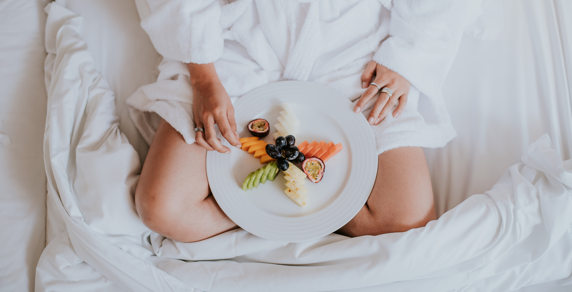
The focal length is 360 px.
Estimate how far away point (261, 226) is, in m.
0.621
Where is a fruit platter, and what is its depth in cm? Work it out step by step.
Position in the image: (294, 162)
Endpoints: (229, 217), (354, 113)
Size in the image = √((354 − 229)² + (217 − 113)²) = 163 px
Physical size ≈ 29.0 cm
Distance = focal length × physical size ÷ size in the image = 360 × 29.0 ÷ 163 = 64.0 cm
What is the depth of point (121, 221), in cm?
67.2
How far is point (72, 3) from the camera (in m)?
0.862
